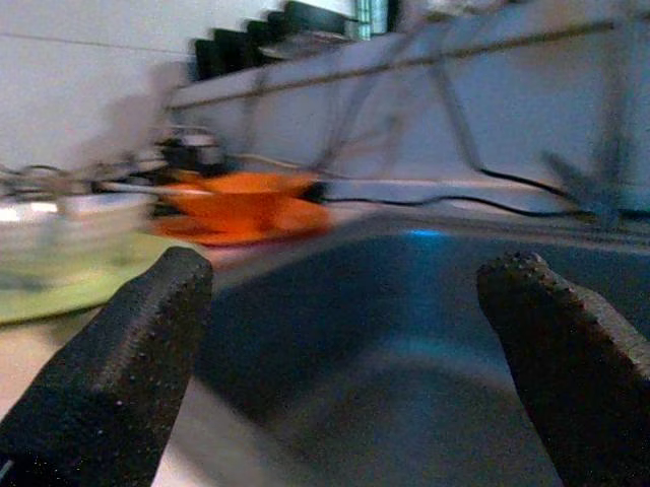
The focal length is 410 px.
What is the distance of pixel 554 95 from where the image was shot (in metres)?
0.421

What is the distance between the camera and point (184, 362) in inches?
3.16

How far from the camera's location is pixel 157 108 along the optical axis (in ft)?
3.057

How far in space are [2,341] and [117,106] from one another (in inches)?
29.11

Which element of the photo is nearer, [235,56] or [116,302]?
[116,302]

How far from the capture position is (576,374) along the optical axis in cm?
7.1

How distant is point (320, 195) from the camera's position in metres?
0.678

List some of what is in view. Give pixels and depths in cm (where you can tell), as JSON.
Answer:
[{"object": "orange dishes", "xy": [244, 209]}, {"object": "sink basin", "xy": [405, 335], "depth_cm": 49.0}]

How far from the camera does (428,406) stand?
0.426 metres

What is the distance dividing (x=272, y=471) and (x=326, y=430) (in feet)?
0.930

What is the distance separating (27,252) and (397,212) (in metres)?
0.397

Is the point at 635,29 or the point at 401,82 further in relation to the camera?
the point at 401,82

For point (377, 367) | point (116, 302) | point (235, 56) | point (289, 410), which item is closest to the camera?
point (116, 302)

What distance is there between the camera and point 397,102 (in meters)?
0.545

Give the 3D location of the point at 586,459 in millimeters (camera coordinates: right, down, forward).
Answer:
(44, 38, 70)

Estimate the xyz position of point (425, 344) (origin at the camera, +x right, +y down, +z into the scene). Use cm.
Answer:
(11.8, 12.6, 48.5)

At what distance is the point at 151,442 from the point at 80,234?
302 mm

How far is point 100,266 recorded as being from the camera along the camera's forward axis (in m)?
0.352
